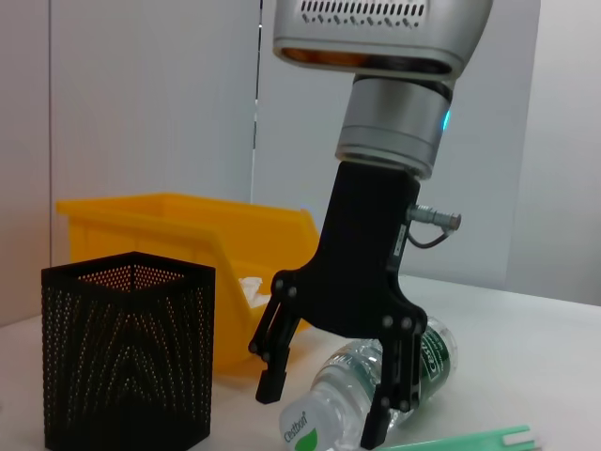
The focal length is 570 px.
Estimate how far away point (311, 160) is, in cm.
87.5
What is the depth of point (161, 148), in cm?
70.9
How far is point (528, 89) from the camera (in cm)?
75.8
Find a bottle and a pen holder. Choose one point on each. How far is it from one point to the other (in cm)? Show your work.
Bottle: pixel (324, 420), depth ≈ 31.6 cm
Pen holder: pixel (128, 317), depth ≈ 29.5 cm
Offset across the image ≈ 11.8 cm
Depth offset = 31.6 - 29.5 = 2.1 cm
Total distance = √(offset across the image² + depth offset²) = √(11.8² + 2.1²) = 12.0 cm
